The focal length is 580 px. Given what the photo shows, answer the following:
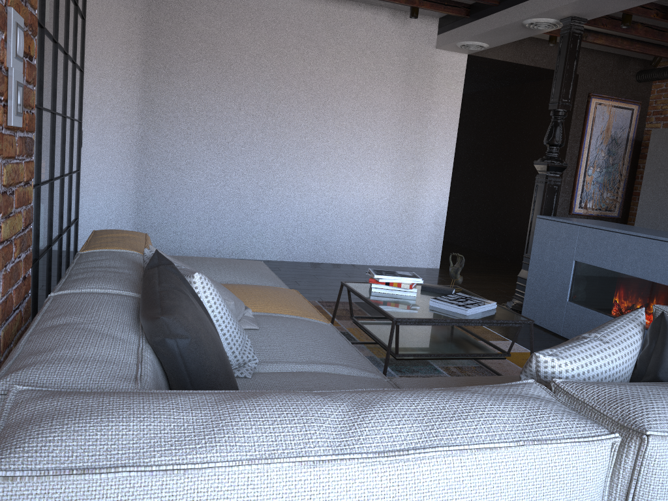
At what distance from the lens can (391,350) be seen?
9.03ft

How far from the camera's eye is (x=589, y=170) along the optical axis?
7.08 meters

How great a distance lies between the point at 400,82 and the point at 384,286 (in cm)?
371

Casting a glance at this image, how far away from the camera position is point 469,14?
5612 millimetres

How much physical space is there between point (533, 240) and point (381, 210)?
2177 mm

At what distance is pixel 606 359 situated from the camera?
4.55 feet

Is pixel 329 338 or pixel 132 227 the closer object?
pixel 329 338

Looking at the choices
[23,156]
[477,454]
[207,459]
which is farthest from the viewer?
[23,156]

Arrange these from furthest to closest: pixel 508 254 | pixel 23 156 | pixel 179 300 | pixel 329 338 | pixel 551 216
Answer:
pixel 508 254, pixel 551 216, pixel 329 338, pixel 23 156, pixel 179 300

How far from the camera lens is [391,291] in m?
3.14

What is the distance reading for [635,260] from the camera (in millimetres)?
3593

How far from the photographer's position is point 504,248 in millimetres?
8100

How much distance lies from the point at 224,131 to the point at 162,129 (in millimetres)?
585

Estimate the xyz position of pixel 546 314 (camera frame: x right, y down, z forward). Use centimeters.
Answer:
(160, 45, 435)

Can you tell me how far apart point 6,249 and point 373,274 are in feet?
6.67

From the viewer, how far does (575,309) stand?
406 cm

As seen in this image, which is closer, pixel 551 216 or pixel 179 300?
pixel 179 300

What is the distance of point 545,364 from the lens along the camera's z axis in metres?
1.31

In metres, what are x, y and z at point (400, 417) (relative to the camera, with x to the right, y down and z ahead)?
(0.11, 0.28, 0.98)

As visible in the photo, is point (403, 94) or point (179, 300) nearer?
point (179, 300)

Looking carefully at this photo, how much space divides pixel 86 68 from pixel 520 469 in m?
5.44

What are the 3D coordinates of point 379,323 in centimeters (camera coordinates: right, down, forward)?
(26, 40, 330)

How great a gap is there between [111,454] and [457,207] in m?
8.96
